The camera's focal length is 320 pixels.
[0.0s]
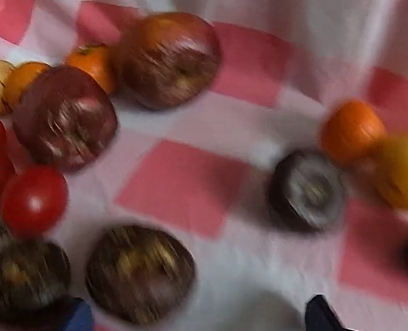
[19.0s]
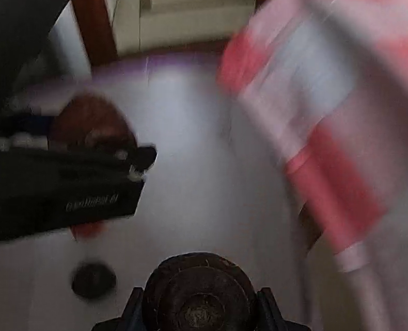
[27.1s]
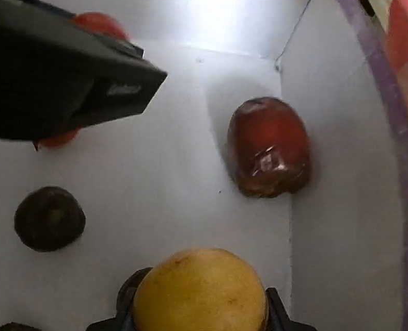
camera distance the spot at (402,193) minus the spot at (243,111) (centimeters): -8.5
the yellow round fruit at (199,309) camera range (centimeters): 8.5
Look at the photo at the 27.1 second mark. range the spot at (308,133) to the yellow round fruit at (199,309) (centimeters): 16.0
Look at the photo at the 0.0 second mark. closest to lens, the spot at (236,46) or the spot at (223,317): spot at (223,317)
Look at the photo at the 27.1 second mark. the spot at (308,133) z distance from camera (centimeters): 21.2
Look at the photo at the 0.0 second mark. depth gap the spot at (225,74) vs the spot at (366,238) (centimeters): 7.9
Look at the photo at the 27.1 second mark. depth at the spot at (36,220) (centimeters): 16.1
